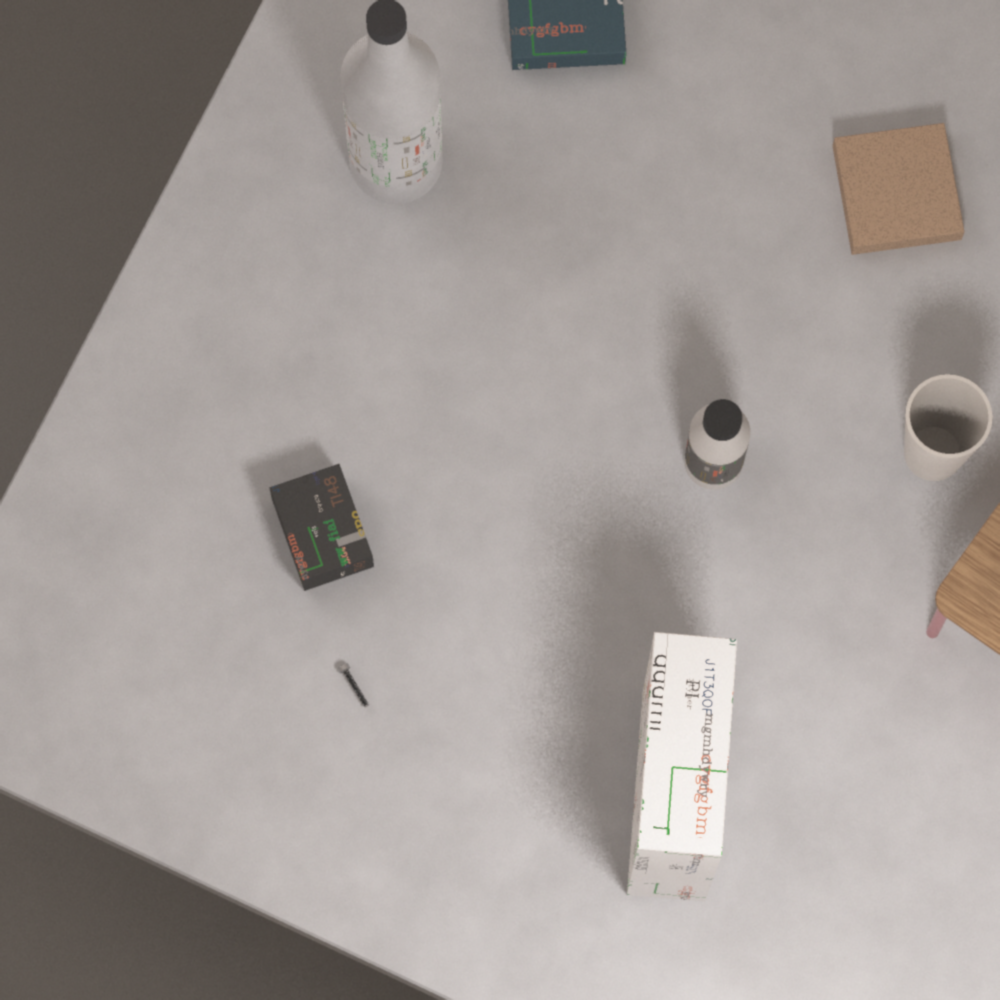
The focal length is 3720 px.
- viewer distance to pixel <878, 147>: 3.01 m
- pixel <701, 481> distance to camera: 2.94 m
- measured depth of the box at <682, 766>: 2.68 m
